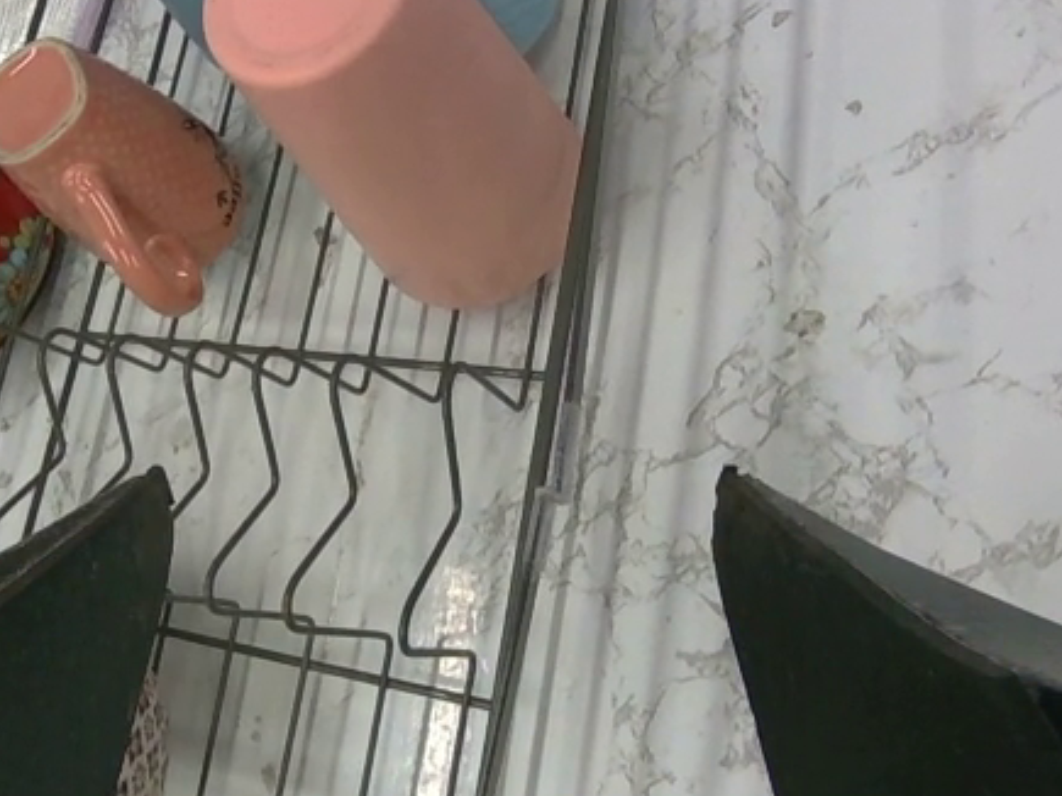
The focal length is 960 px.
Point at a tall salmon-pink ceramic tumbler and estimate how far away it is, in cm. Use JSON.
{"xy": [345, 28], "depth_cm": 22.6}
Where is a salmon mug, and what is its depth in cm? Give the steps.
Position in the image: (101, 150)
Edge pixels: (5, 61), (218, 252)
Span in pixels = √((218 − 5)² + (252 − 61)²) = 286 px
Actual span ≈ 9.9 cm
Depth = focal length × actual span / span in pixels = 960 × 9.9 / 286 = 33.2 cm
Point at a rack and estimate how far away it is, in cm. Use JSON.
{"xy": [362, 443], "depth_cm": 36.6}
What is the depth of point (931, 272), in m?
0.316
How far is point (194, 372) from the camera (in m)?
0.400
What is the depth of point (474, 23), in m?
0.255
